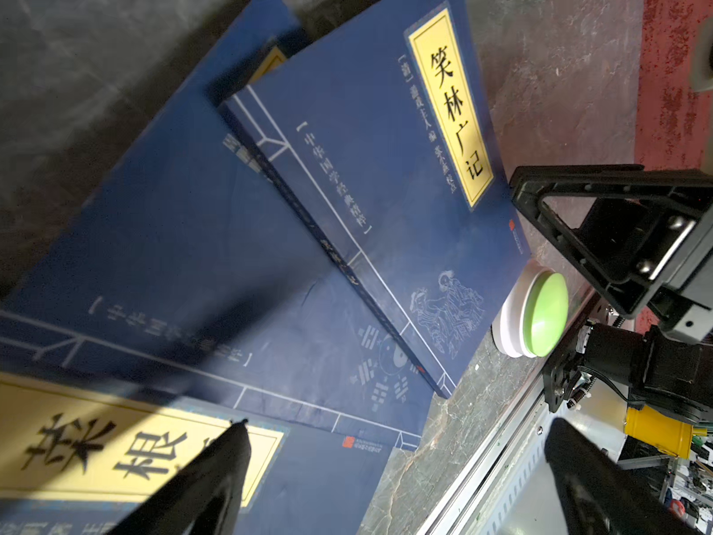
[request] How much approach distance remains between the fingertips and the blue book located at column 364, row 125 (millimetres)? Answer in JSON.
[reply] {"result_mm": 77}
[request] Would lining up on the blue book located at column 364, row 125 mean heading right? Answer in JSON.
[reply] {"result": false}
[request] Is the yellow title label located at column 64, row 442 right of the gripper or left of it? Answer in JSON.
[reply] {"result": "left"}
